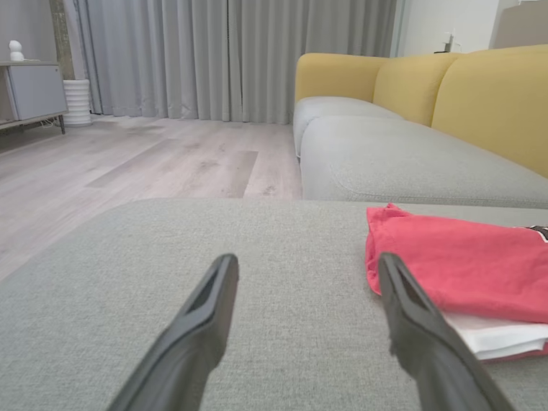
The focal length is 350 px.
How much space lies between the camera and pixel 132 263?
336 mm

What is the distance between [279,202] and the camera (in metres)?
0.506

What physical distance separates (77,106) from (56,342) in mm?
3313

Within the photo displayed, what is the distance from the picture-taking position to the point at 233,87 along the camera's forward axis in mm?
3754

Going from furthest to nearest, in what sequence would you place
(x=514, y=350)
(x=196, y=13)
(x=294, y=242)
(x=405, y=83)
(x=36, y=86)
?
(x=196, y=13), (x=36, y=86), (x=405, y=83), (x=294, y=242), (x=514, y=350)

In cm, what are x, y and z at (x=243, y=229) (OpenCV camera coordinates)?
(-3.4, 2.7, 39.8)

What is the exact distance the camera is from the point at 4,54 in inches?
103.20

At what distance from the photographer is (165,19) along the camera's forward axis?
11.700ft

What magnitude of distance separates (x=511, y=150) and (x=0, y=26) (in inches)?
125.47

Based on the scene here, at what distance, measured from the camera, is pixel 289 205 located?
0.486 m

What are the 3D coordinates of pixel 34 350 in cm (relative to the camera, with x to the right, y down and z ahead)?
(-16.0, 9.7, 23.7)

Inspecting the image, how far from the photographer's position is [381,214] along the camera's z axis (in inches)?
12.35

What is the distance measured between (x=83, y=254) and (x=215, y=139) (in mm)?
2581

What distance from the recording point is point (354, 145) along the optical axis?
38.30 inches

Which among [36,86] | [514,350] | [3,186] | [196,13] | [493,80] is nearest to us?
[514,350]

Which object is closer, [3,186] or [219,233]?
[219,233]

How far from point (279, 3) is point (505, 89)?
2.935 metres

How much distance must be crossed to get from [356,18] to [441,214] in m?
3.614

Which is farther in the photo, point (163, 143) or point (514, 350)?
point (163, 143)

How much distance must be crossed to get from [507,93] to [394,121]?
0.459 meters

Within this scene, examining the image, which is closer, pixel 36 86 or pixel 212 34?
pixel 36 86

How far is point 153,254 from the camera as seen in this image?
35.0 cm

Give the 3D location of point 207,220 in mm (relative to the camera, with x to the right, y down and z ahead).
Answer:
(-78, 19, 429)
